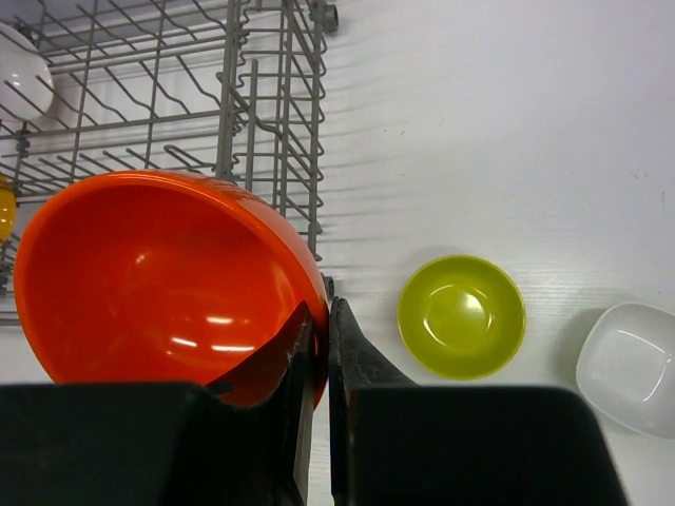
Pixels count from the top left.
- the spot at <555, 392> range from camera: 0.034 m
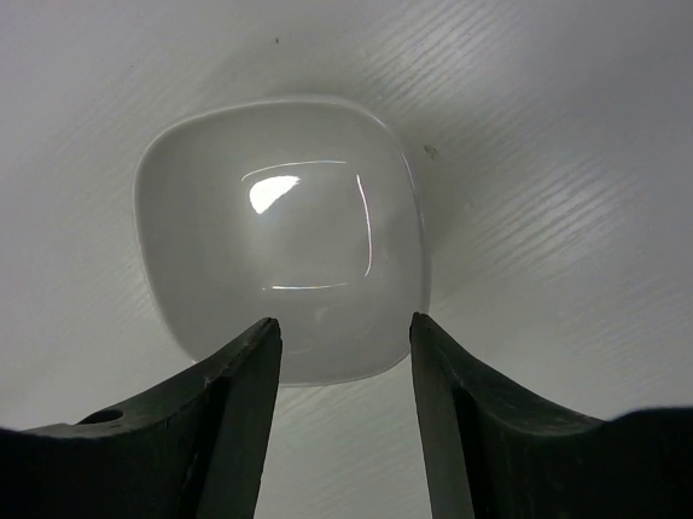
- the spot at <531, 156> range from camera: 0.193 m
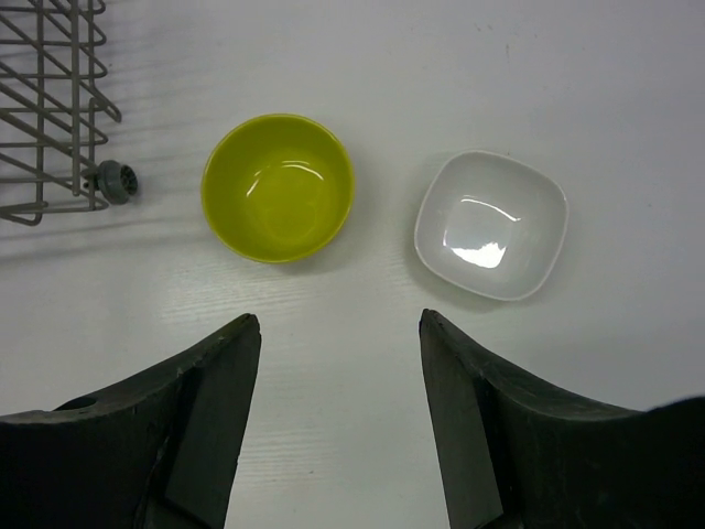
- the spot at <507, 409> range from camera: 0.069 m
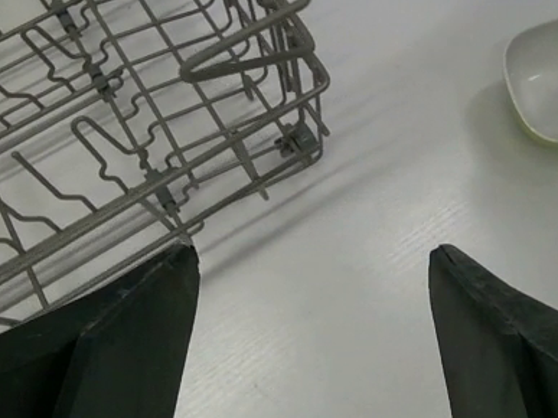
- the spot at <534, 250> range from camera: 0.428 m
